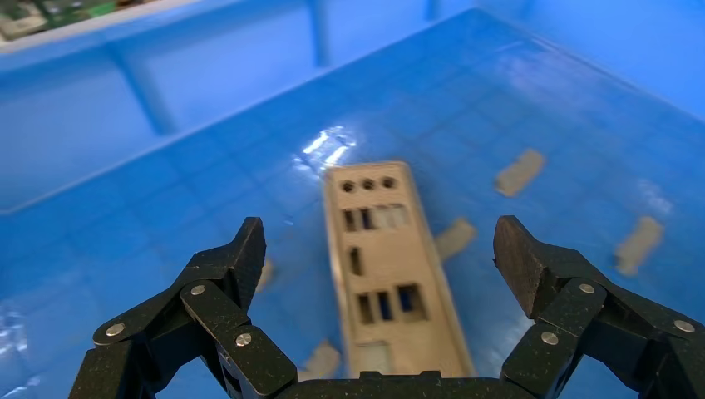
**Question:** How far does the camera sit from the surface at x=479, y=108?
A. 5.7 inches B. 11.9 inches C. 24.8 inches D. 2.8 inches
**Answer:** B.

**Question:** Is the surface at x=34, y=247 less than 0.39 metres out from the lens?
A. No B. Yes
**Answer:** B.

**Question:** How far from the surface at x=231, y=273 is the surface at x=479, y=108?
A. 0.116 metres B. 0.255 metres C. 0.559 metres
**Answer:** B.

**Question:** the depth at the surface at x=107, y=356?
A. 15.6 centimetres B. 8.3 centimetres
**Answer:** B.

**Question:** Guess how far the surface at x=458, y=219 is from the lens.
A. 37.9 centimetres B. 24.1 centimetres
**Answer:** B.

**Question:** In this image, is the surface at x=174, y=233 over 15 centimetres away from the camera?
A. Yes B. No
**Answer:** A.

